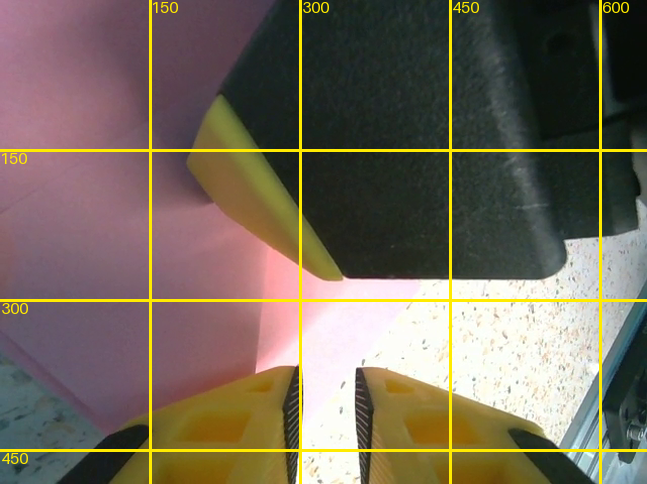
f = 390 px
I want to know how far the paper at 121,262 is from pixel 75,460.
Roughly 4.2 cm
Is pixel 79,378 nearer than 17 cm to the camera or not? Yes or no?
Yes
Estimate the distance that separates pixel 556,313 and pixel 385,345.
Roughly 13.3 cm
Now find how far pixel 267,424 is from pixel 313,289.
Roughly 5.3 cm
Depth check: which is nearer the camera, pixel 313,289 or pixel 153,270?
Pixel 153,270
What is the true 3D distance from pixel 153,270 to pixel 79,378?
Roughly 2.6 cm
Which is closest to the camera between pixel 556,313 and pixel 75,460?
Pixel 75,460
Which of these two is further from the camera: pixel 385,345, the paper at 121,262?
Pixel 385,345
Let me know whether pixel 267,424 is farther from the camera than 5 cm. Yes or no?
Yes
